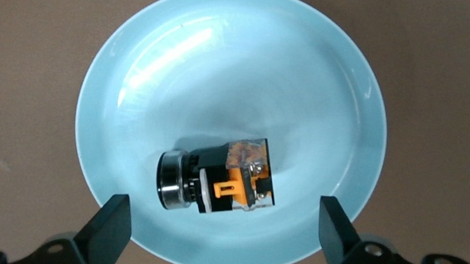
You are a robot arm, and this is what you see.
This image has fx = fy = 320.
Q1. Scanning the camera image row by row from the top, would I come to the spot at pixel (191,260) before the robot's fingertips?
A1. No.

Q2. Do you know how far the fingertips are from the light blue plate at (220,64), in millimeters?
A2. Roughly 83 mm.

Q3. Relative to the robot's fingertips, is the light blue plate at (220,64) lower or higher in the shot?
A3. Higher.

